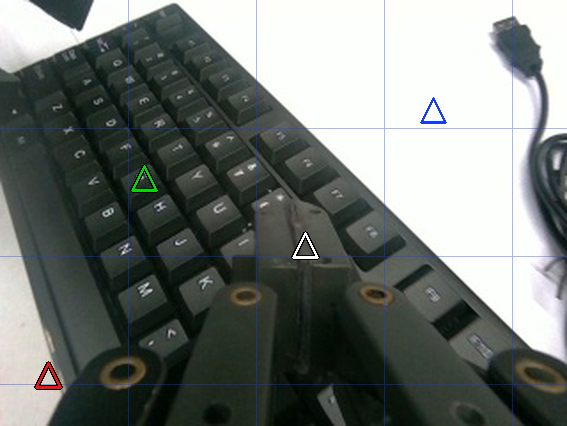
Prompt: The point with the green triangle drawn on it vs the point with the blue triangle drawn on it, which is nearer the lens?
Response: Closer: the point with the green triangle drawn on it

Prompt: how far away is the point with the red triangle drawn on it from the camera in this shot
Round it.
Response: Around 0.13 metres.

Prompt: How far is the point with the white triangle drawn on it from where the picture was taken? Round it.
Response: Its depth is about 0.08 metres.

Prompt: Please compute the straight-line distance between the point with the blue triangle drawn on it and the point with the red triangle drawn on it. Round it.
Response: Just about 0.21 metres.

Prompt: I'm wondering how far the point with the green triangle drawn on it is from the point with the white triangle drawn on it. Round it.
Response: I'd say 0.10 metres.

